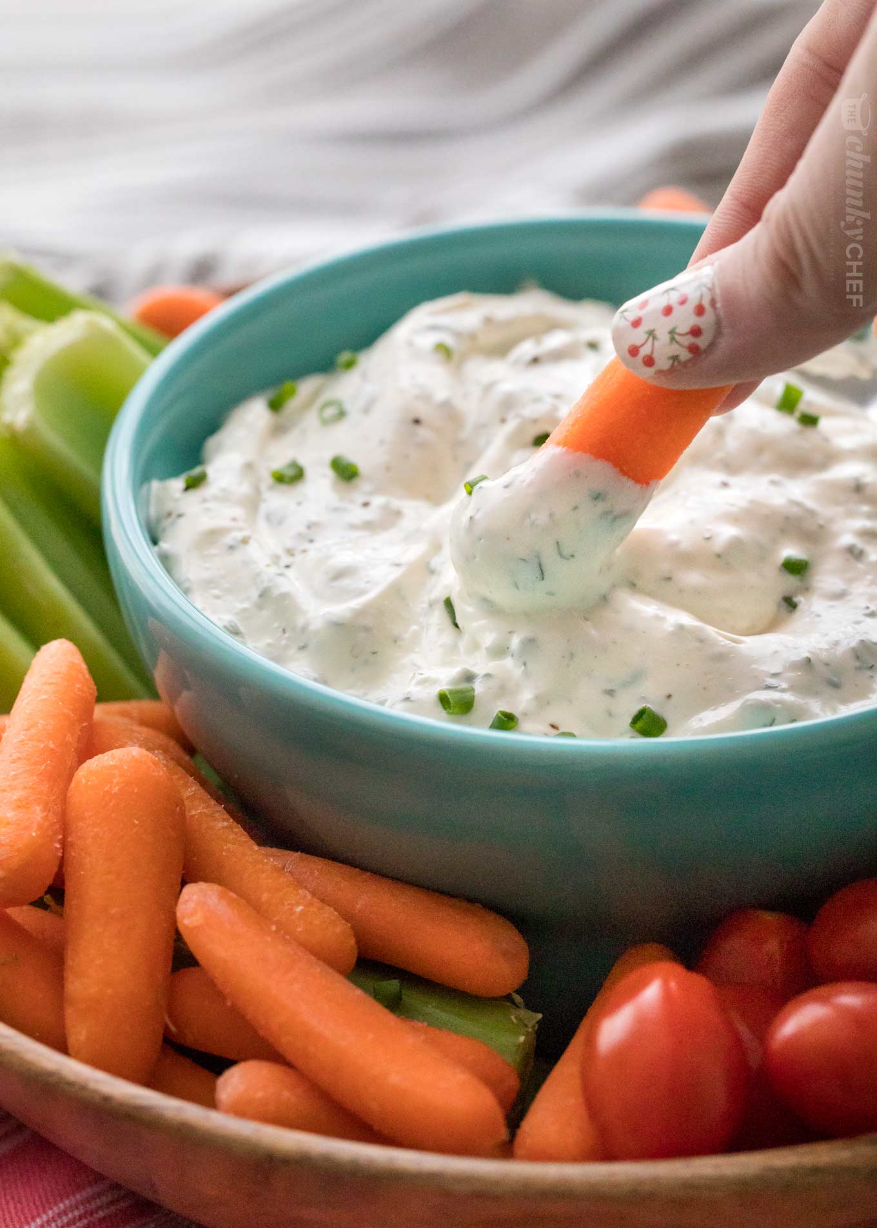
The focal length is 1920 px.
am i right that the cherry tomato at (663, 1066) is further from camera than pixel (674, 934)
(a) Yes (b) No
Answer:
(b)
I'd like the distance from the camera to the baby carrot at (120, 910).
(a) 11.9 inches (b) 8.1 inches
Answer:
(a)
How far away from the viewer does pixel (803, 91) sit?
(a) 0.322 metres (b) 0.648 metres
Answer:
(a)
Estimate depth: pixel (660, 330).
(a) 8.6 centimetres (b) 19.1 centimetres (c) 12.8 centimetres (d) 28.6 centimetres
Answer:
(d)
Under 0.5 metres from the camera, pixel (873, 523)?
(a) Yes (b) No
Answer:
(a)
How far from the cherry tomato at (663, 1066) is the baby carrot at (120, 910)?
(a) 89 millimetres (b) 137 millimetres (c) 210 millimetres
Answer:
(a)
